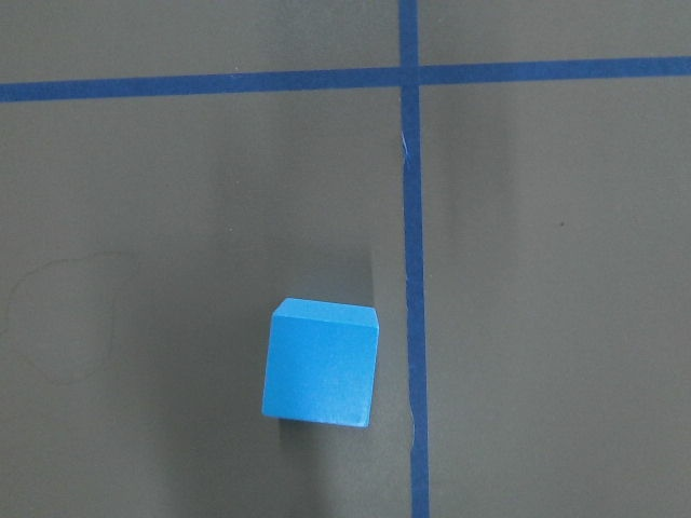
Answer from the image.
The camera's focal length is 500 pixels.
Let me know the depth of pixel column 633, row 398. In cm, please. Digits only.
28.2

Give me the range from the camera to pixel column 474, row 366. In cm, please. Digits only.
28.2

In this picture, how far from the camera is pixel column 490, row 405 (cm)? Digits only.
28.4

